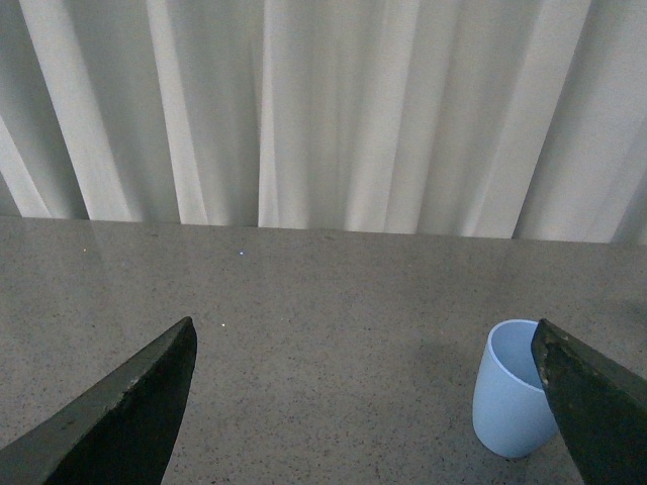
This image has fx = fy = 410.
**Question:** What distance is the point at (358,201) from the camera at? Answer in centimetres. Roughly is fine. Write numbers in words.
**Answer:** sixty-five centimetres

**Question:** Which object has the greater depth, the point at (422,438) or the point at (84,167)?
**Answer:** the point at (84,167)

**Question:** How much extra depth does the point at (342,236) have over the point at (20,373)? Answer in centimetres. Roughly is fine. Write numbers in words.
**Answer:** twenty-six centimetres

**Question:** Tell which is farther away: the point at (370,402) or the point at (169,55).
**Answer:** the point at (169,55)

